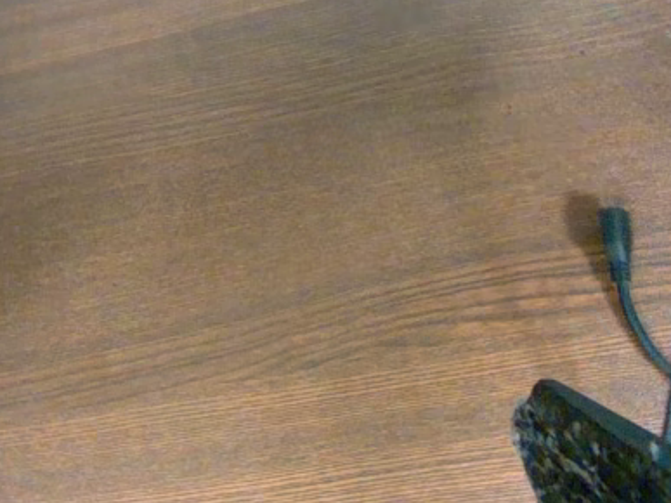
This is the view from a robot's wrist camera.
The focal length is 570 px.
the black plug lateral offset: Right by 0.208 m
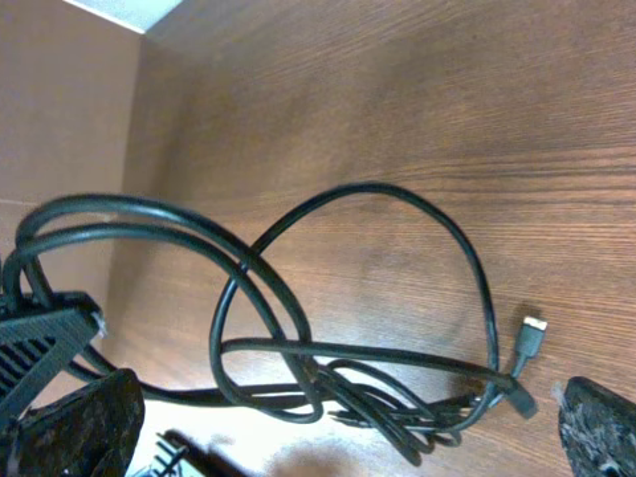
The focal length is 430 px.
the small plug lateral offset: Right by 0.118 m
